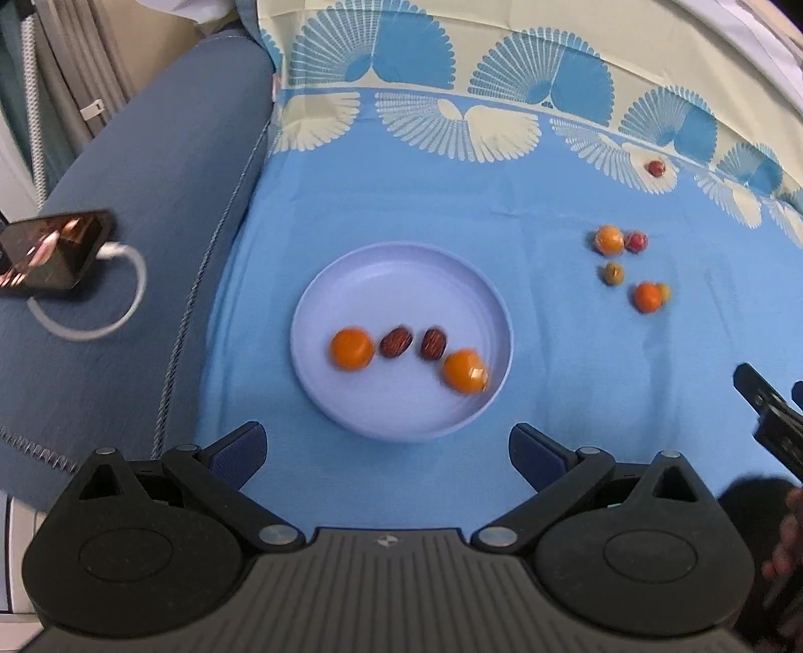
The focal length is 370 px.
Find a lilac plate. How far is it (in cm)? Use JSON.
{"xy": [377, 289], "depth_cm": 36.9}
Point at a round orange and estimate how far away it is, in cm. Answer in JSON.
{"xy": [350, 347], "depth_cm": 31.6}
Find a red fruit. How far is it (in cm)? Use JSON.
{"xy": [637, 241], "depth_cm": 40.1}
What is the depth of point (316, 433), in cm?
30.6
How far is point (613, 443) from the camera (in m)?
0.30
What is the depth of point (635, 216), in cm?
44.8
